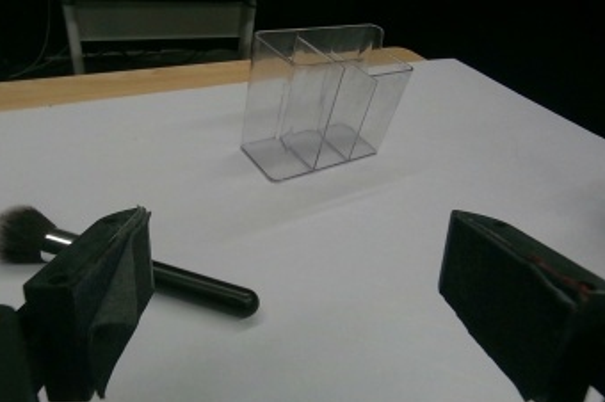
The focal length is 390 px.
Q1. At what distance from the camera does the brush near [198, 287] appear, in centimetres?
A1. It's 22.1 centimetres away.

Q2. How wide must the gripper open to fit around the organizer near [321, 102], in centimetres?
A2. It measures about 13.2 centimetres.

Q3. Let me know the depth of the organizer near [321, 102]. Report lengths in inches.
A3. 11.2 inches from the camera.

